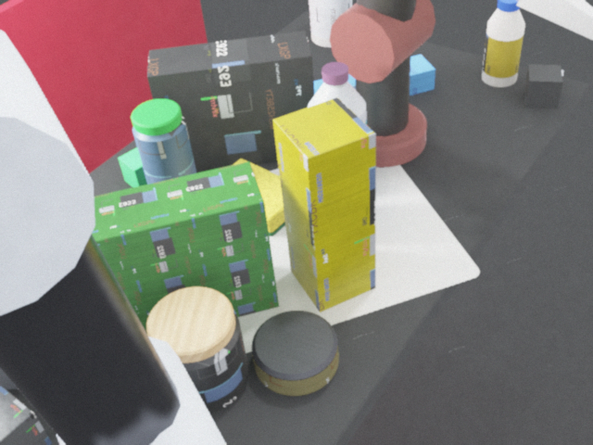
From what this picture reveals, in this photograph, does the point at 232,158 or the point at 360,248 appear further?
the point at 232,158

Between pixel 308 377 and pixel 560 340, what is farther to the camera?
pixel 560 340

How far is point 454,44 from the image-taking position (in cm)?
280.4

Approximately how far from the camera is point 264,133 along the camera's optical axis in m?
0.941

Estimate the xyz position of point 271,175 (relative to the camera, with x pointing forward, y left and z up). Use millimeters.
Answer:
(907, 32, 59)

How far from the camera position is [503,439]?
1574 millimetres

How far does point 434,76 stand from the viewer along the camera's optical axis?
3.467ft

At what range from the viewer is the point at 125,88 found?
136.4 cm

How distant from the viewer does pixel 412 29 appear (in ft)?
2.766

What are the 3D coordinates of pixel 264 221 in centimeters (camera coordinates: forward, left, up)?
(69.9, 3.1, 0.1)

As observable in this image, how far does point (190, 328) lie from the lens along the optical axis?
0.652 m

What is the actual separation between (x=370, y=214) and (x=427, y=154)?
0.278 meters

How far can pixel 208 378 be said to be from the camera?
656mm

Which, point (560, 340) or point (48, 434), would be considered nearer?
point (48, 434)

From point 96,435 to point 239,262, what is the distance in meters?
0.304

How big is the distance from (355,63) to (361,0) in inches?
2.93

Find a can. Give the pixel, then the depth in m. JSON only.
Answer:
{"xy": [296, 352], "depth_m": 0.698}

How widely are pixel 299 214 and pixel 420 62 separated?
45.5 cm

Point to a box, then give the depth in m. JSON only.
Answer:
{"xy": [234, 93], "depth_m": 0.895}
